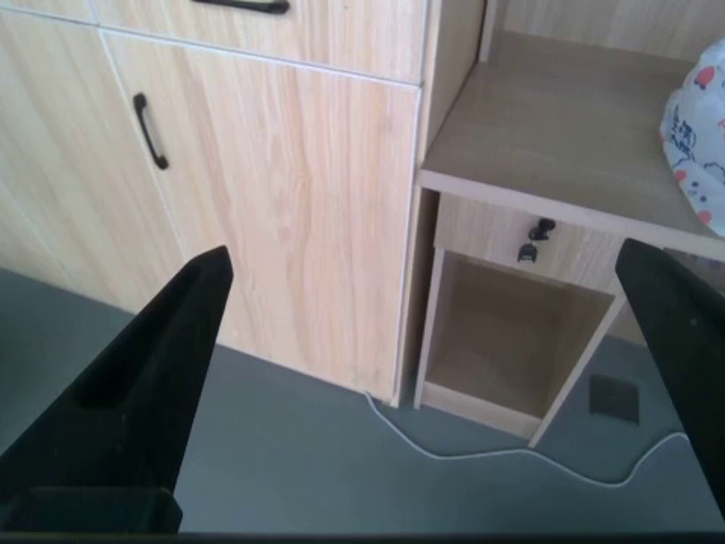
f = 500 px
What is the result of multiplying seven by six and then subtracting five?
Thirty-seven.
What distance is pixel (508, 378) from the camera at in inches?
39.3 inches
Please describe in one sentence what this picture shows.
The picture shows pale wood-grain furniture with dark fittings standing on a grey floor, viewed between two black gripper fingers.
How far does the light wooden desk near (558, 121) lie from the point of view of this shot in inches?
26.5 inches
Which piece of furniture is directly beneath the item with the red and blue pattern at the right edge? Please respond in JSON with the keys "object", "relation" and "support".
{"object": "patterned white bag", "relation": "on", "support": "desk"}
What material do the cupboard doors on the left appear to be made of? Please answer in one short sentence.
They appear to be made of wood or a wood-effect board.
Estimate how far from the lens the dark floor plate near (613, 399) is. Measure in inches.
41.7 inches
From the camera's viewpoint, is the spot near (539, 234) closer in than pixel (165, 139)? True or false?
true
